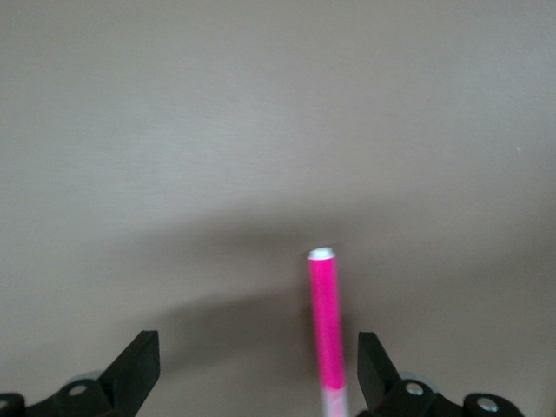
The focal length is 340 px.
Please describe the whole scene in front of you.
My two black gripper fingers are open at the bottom of the view, with a slim, bright pink object with a pale tip between them. Behind it is a plain greyish-beige surface with soft, blurry shadows. Nothing else stands out nearby.
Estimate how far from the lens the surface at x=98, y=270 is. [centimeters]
20.6 cm
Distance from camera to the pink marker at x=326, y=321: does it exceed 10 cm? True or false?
True
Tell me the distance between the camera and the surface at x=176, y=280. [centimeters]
21.3 cm
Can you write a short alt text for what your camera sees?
A bright pink, pen-like stick with a white end sits between two black gripper fingers against a plain pale surface.
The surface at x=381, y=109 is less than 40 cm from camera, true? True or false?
True
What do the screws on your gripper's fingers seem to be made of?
They look like shiny metal.
